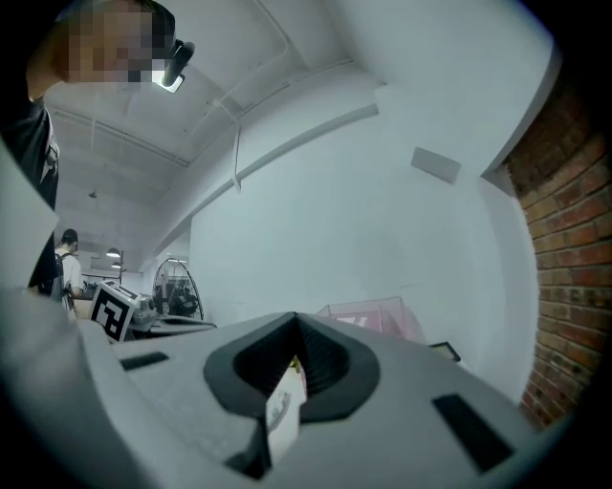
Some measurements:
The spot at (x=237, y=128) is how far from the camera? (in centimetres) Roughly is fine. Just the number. 128
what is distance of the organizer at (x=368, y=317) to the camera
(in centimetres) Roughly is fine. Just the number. 50
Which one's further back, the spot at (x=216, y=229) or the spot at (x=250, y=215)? spot at (x=216, y=229)
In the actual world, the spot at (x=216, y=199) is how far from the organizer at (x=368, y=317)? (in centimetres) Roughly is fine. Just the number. 160
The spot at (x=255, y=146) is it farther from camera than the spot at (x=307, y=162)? Yes.
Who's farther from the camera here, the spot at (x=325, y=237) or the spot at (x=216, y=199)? spot at (x=216, y=199)
